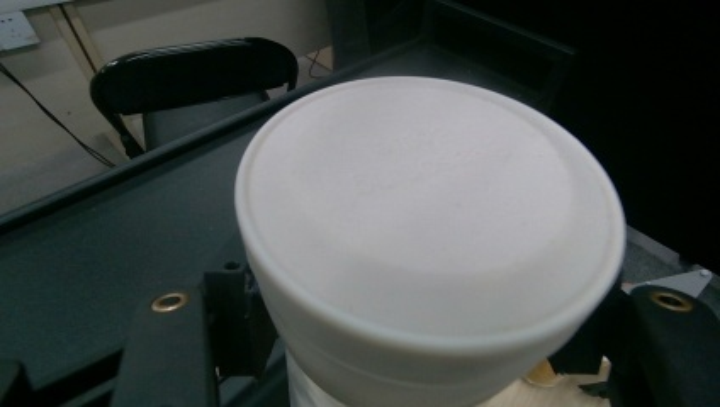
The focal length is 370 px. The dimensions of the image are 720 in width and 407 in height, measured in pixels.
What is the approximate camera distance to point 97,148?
1.86 m

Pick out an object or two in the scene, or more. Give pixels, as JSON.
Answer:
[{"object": "white lid", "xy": [430, 211]}]

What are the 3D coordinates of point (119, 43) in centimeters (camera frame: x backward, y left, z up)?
(-173.0, 113.9, 76.3)

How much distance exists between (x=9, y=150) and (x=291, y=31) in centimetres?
160.9

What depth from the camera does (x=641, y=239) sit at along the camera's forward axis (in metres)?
0.54

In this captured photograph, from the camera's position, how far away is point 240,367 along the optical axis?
0.293 ft

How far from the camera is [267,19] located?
221.8 centimetres

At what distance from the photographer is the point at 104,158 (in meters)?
1.81

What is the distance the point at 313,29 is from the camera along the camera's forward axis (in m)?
2.50

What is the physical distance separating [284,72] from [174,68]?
0.26 meters

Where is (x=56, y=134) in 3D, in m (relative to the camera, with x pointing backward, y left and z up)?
(-1.733, 1.438, 0.329)

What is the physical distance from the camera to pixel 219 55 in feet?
2.84

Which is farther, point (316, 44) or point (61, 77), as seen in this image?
point (316, 44)

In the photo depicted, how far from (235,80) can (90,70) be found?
1.25 meters

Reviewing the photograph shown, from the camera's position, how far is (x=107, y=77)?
84.6 centimetres

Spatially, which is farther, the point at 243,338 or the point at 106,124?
the point at 106,124

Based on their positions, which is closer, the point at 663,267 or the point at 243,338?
the point at 243,338

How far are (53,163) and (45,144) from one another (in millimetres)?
95
